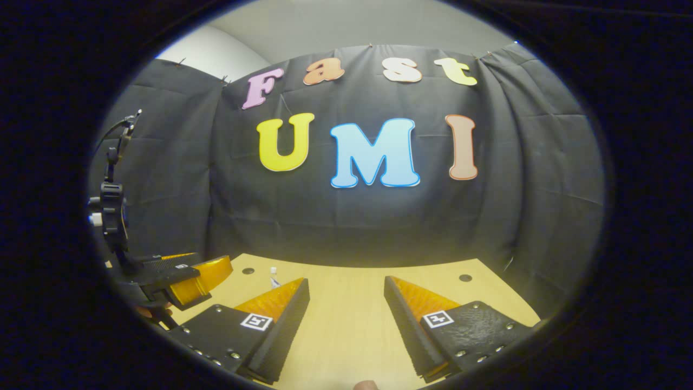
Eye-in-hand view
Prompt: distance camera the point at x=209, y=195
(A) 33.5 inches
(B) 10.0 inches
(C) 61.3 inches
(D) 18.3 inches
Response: (A)

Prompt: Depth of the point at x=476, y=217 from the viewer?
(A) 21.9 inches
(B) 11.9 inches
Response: (A)

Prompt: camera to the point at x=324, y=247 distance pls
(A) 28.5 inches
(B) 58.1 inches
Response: (A)

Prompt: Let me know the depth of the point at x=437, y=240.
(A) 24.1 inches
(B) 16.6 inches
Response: (A)

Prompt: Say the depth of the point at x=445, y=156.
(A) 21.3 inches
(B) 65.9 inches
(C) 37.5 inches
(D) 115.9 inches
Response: (A)

